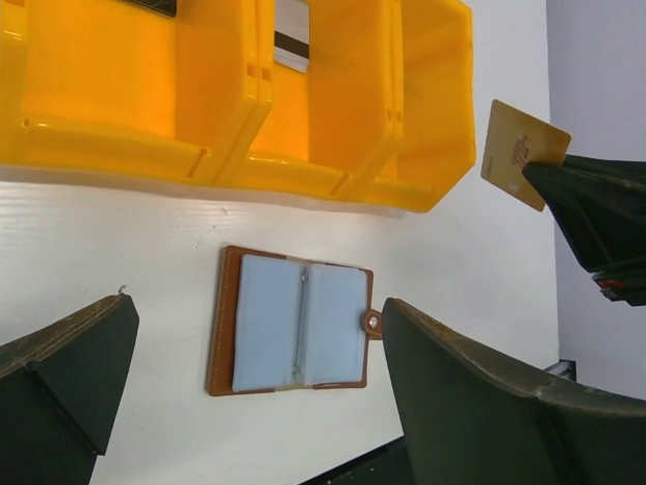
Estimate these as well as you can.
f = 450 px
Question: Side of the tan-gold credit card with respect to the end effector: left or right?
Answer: I'd say right.

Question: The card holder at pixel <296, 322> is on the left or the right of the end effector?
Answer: Hmm, right.

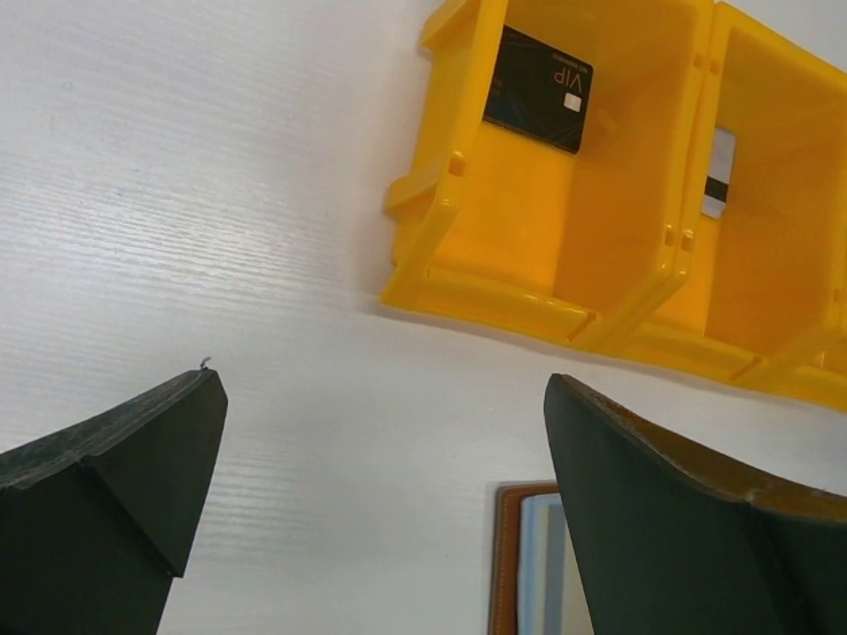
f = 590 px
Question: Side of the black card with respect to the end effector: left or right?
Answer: I'd say right.

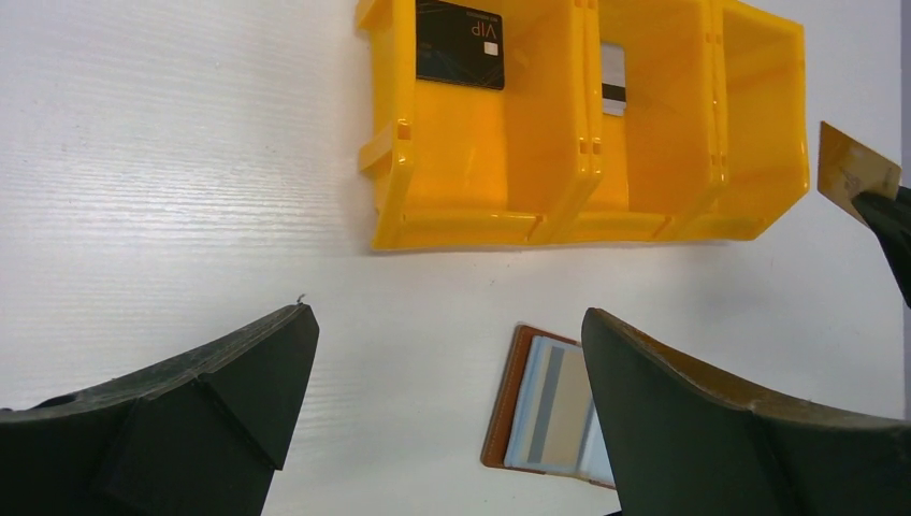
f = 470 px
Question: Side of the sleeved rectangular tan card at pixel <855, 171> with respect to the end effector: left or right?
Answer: I'd say right.

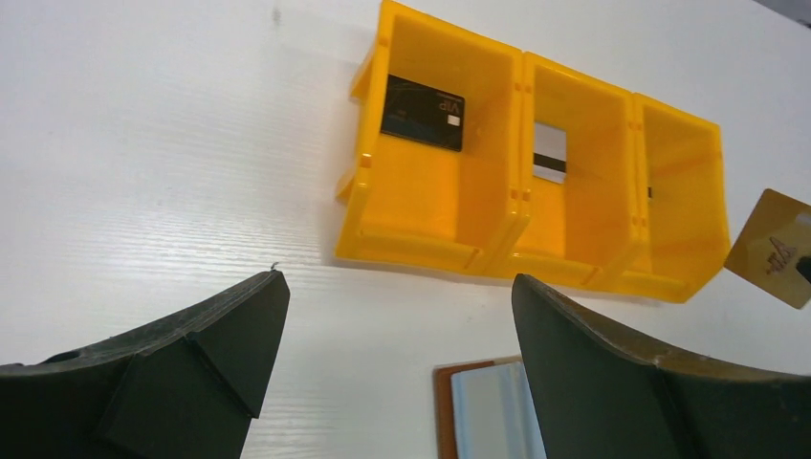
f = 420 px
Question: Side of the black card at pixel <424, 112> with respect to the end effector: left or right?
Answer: I'd say right.

